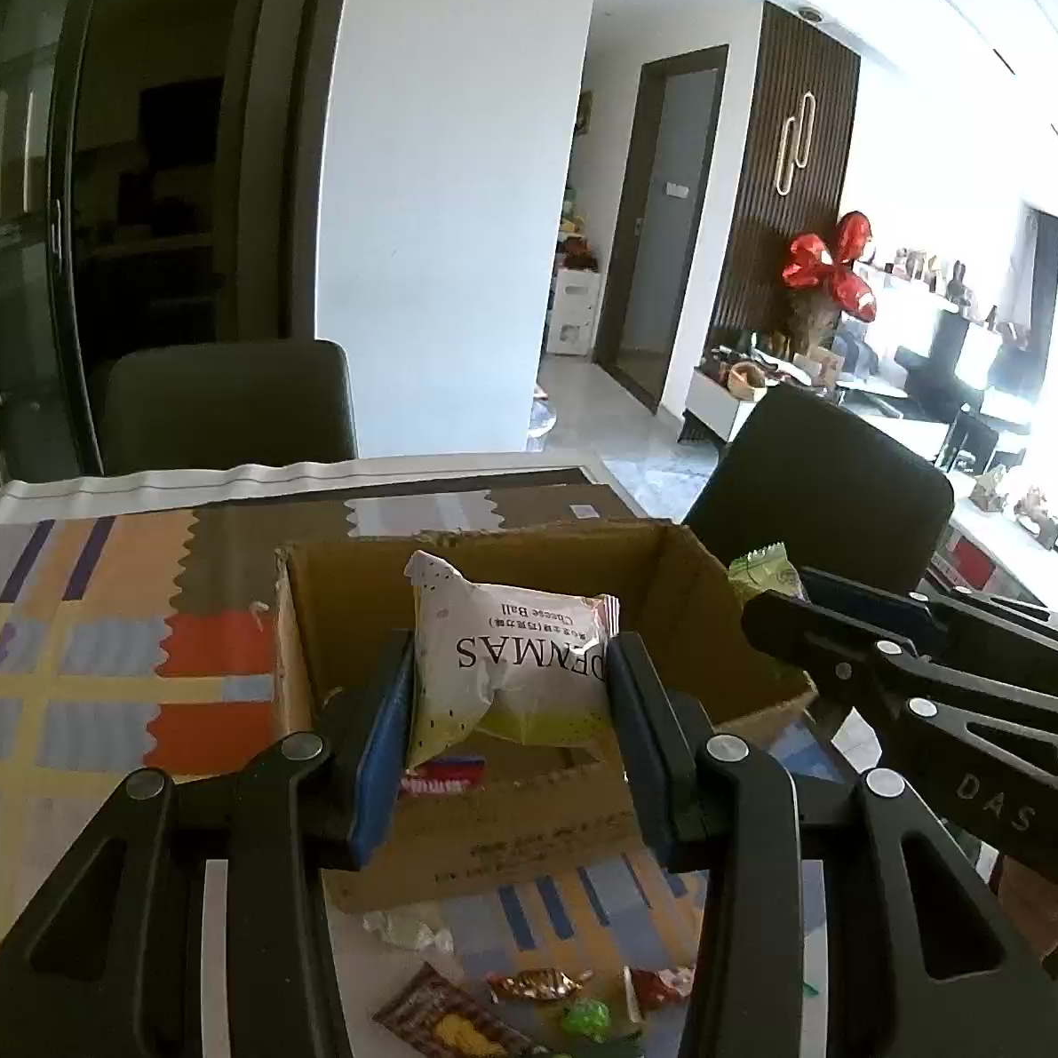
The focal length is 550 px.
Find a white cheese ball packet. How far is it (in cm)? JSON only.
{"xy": [512, 659], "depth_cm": 10.8}
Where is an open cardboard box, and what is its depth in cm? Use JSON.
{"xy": [698, 579], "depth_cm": 30.6}
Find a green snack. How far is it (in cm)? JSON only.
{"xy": [765, 575], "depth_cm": 15.8}
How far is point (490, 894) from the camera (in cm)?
25.2
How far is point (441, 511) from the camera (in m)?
0.575
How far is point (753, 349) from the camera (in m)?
2.290
